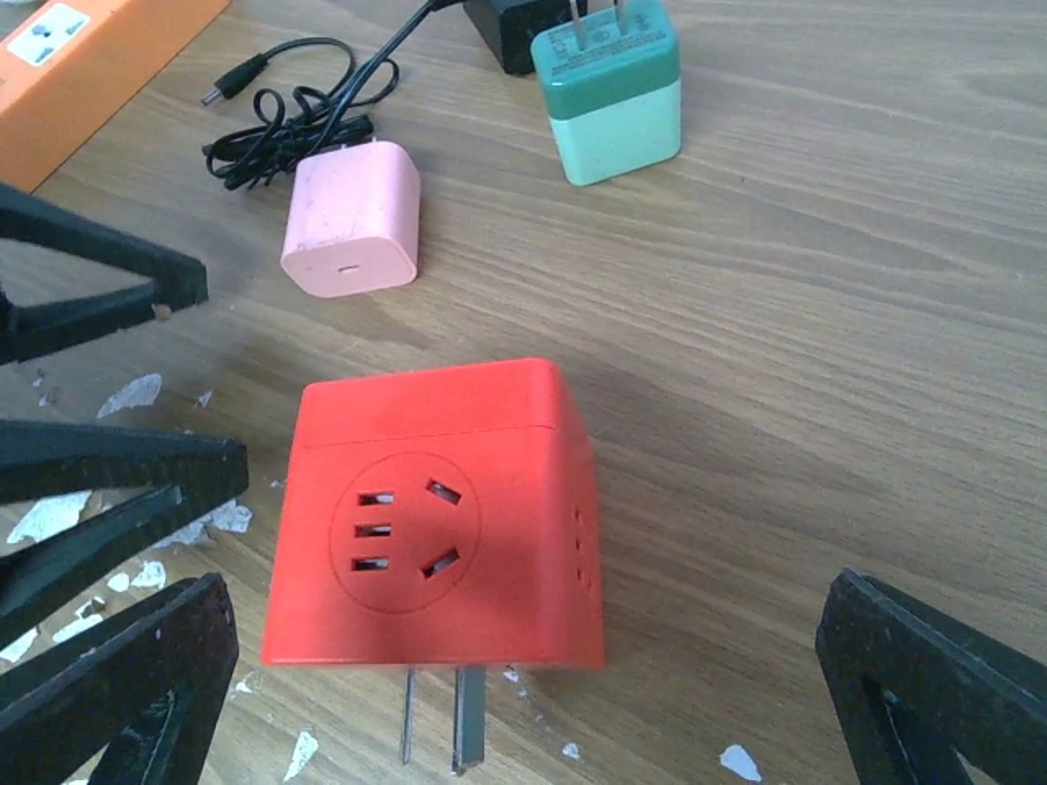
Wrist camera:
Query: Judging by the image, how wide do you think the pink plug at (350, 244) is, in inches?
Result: 1.7 in
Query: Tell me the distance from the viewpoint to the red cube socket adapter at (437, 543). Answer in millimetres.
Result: 119 mm
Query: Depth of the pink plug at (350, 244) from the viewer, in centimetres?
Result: 20.3 cm
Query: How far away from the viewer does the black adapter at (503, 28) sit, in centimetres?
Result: 23.0 cm
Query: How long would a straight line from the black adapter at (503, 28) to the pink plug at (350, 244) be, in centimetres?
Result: 10.1 cm
